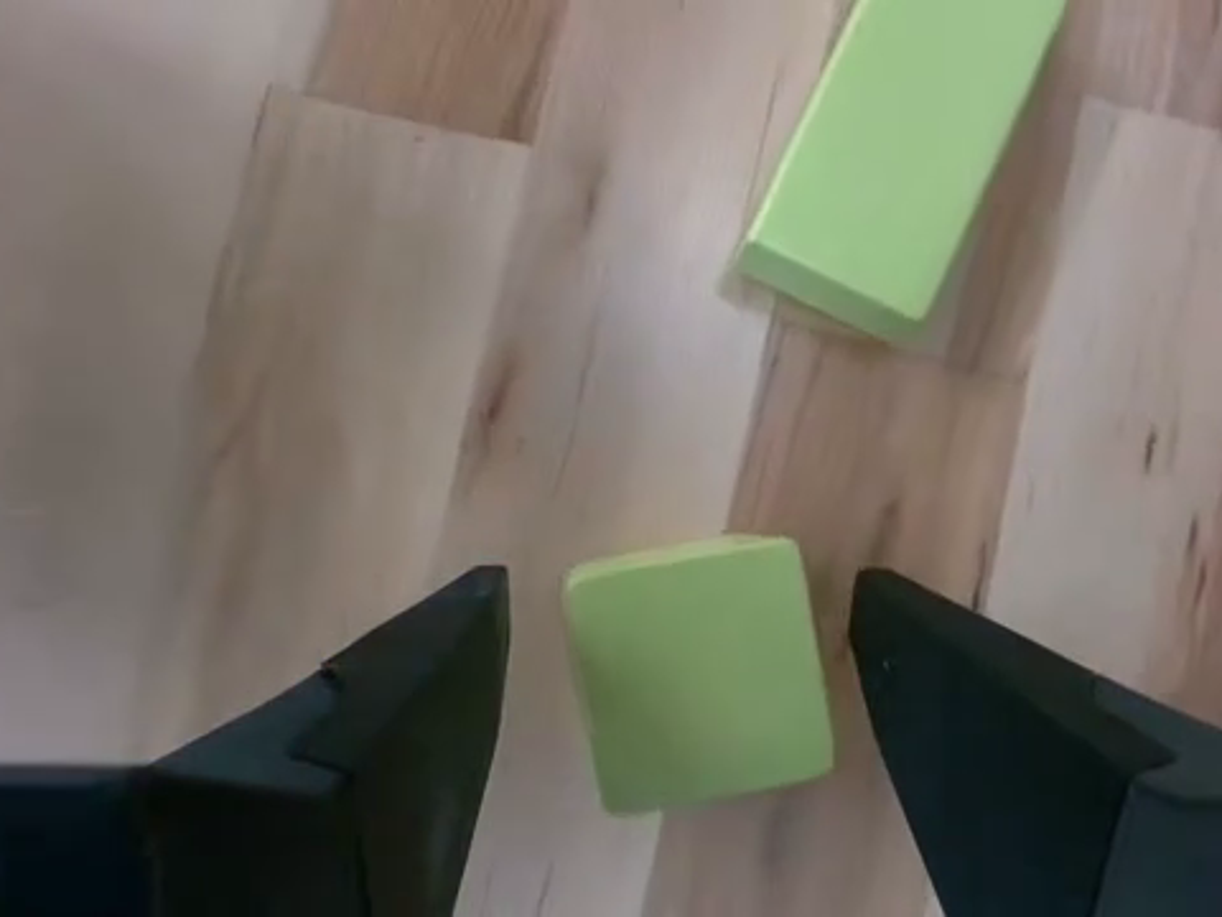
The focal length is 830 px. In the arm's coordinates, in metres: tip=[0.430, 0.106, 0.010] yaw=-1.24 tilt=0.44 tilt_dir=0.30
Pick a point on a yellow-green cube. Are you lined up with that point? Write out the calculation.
Yellow-green cube: at (698, 668)
Going straight down, the gripper lands at: (697, 610)
Gap right in the picture ≈ 0.000 m
Gap up in the picture ≈ -0.006 m
Picture right, in the arm's axes = (cos(yaw), sin(yaw)) = (cos(-1.24), sin(-1.24)) = (0.325, -0.946)
Picture up, in the arm's axes = (-sin(yaw), cos(yaw)) = (0.946, 0.325)
Move = gap right · picture right + gap up · picture up = 0.000 · (0.325, -0.946) + (-0.006) · (0.946, 0.325) = (-0.006, -0.002) m
Target = tip + move = (0.430, 0.106) + (-0.006, -0.002) = (0.424, 0.104) m
Distance to move = √((-0.006)² + (-0.002)²) = 0.006 m
Lined up (within 0.02 m)? 0.006 < 0.02, so yes
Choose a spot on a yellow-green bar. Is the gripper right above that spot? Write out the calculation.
Yellow-green bar: at (899, 154)
Going straight down, the gripper lands at: (697, 610)
Gap right in the picture ≈ 0.033 m
Gap up in the picture ≈ 0.067 m
Picture right, in the arm's axes = (cos(yaw), sin(yaw)) = (cos(-1.24), sin(-1.24)) = (0.325, -0.946)
Picture up, in the arm's axes = (-sin(yaw), cos(yaw)) = (0.946, 0.325)
Move = gap right · picture right + gap up · picture up = 0.033 · (0.325, -0.946) + 0.067 · (0.946, 0.325) = (0.074, -0.009) m
Target = tip + move = (0.430, 0.106) + (0.074, -0.009) = (0.504, 0.097) m
Distance to move = √(0.074² + (-0.009)²) = 0.075 m
Lined up (within 0.02 m)? 0.075 ≥ 0.02, so no
